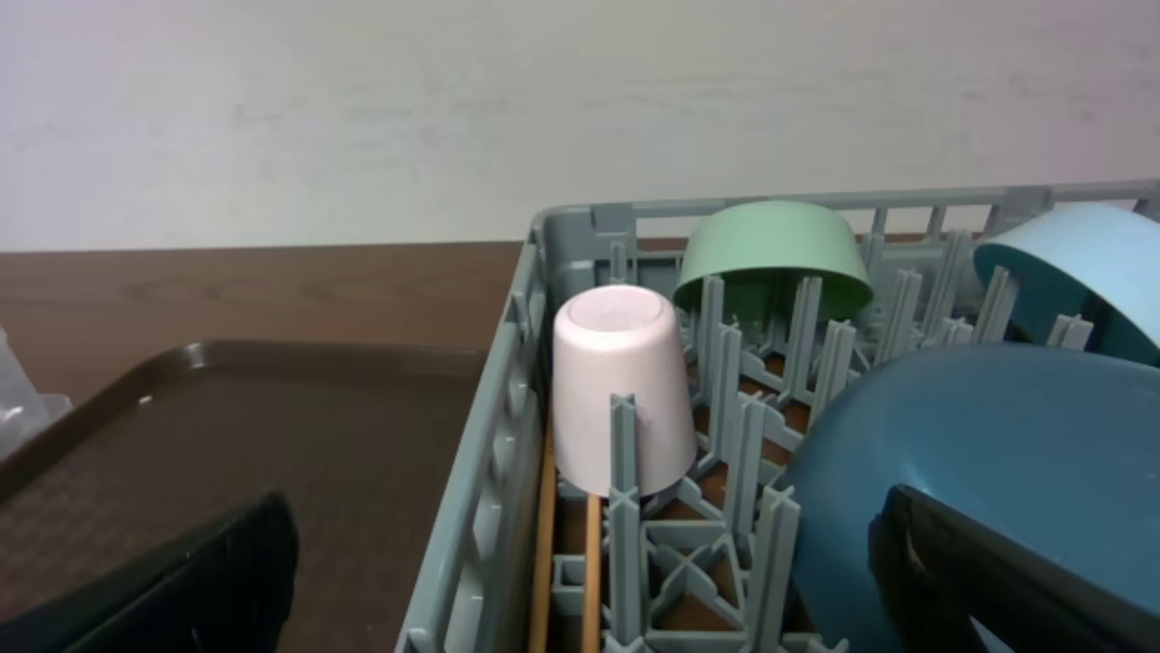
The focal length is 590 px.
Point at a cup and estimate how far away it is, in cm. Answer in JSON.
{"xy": [618, 354], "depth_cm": 25.3}
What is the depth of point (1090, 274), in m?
0.268
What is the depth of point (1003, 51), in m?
0.493
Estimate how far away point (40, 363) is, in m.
0.478
